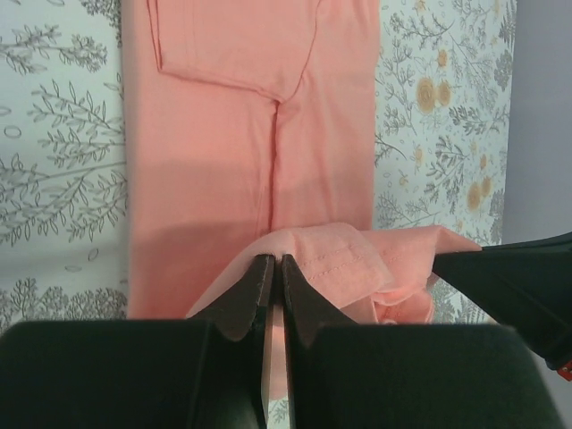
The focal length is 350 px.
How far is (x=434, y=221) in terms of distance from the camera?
1.396 ft

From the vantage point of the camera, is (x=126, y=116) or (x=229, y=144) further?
(x=229, y=144)

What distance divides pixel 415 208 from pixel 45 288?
1.157 ft

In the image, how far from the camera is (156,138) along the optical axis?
0.689 ft

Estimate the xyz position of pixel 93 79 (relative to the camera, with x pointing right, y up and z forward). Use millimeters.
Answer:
(-101, 75, 188)

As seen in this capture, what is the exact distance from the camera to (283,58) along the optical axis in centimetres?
25.4

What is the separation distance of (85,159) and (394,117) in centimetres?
28.7

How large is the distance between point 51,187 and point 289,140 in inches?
6.27

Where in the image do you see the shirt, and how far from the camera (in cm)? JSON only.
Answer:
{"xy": [223, 134], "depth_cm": 23.8}

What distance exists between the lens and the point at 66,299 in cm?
19.0

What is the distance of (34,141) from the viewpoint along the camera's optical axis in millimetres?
175

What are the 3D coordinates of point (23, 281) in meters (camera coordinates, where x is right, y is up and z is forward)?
(-0.131, -0.033, 0.178)

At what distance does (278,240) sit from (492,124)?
48.6 cm

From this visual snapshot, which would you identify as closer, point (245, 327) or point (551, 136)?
point (245, 327)

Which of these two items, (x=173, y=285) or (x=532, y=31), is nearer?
(x=173, y=285)

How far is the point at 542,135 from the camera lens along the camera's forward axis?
0.536 meters

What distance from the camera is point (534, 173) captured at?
55.1 centimetres

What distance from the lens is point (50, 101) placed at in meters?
0.177
